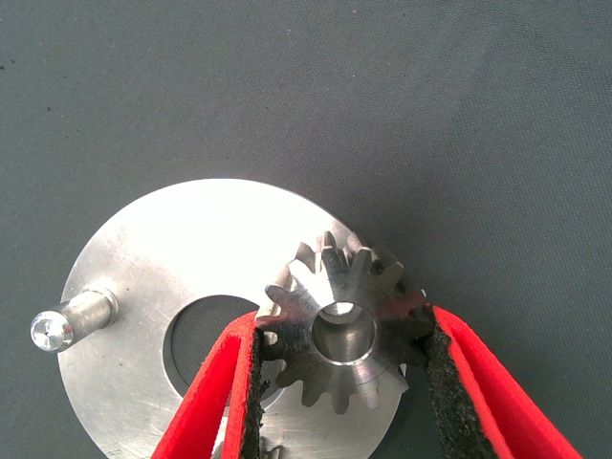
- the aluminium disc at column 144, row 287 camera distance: 5.5 inches
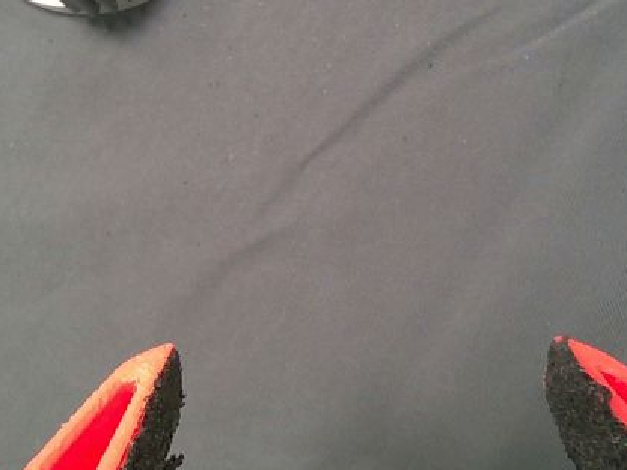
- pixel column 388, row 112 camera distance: 8.6 inches
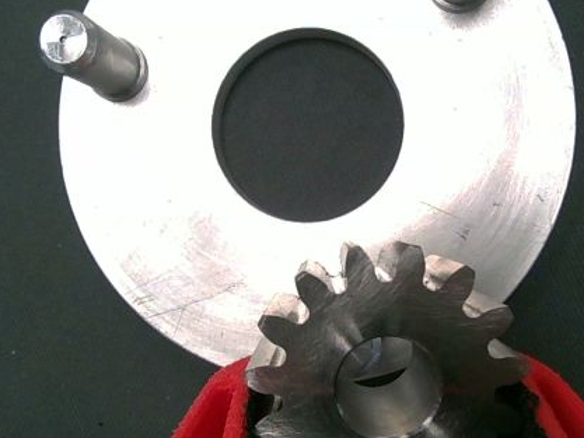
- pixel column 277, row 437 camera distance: 3.0 inches
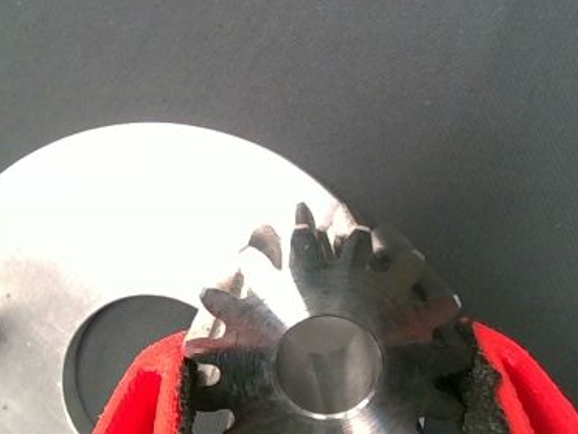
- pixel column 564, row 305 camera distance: 5.8 inches
